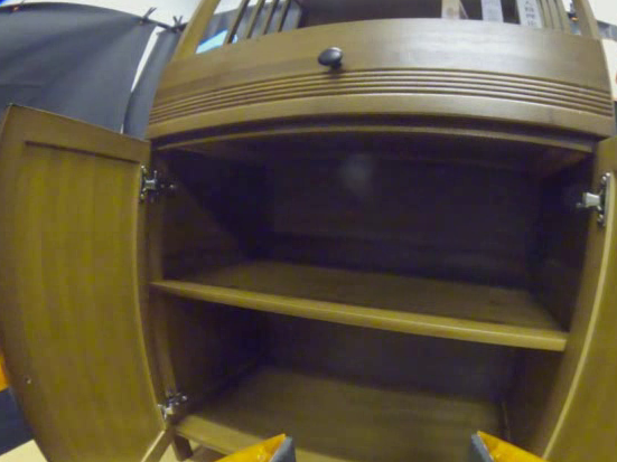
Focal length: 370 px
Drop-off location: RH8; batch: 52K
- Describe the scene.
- A brown wooden cabinet stands with its doors wide open, showing a shelf and a bottom compartment with nothing on them. Above the opening is a grooved wooden front with a dark knob, and dark fabric hangs in the background on the left. Orange gripper tips show at the bottom edge.
- From this vantage point, how far off is the brown wooden shoe cabinet @ (382, 76)? No need to be exact. Spell it out.
- three hundred fifty-one millimetres
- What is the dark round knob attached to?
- The knob is on the wooden front panel above the open cupboard.
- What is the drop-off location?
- RH8
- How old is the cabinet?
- Can't tell from the photo.
- Tell me the distance from the camera to the small knob @ (330, 56). No need to be exact. Spell it out.
- three hundred fifty-seven millimetres
